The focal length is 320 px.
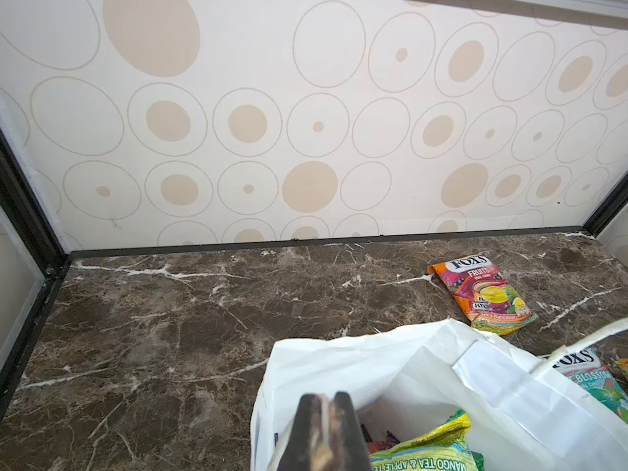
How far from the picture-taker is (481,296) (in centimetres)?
53.9

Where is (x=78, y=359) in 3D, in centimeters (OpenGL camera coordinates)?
(-30.4, -14.9, -42.6)

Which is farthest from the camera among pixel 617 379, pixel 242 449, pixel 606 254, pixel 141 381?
pixel 606 254

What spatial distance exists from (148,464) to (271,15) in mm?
511

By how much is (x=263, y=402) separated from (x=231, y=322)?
32.7cm

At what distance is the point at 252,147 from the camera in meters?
0.516

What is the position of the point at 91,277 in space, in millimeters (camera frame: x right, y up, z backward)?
(-347, -61, -513)

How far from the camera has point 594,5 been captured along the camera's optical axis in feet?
1.419

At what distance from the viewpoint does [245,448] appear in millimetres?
378

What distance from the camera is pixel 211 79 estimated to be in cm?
43.8

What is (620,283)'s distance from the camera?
65.8cm

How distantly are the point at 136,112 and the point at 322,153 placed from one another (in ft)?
0.926

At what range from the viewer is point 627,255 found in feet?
2.490

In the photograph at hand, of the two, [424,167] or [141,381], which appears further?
[424,167]

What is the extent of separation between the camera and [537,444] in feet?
0.714

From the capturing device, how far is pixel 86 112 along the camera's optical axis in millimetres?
435

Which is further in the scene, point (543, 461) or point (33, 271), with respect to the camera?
point (33, 271)

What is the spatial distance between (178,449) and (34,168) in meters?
0.414

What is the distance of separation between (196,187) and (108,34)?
221mm

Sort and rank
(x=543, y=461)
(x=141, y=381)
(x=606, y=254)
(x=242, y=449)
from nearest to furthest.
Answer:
(x=543, y=461) < (x=242, y=449) < (x=141, y=381) < (x=606, y=254)

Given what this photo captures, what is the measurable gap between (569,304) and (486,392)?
520 millimetres

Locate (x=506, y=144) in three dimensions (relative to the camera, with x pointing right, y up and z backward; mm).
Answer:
(379, 169, -613)

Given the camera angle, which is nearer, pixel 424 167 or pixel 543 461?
pixel 543 461
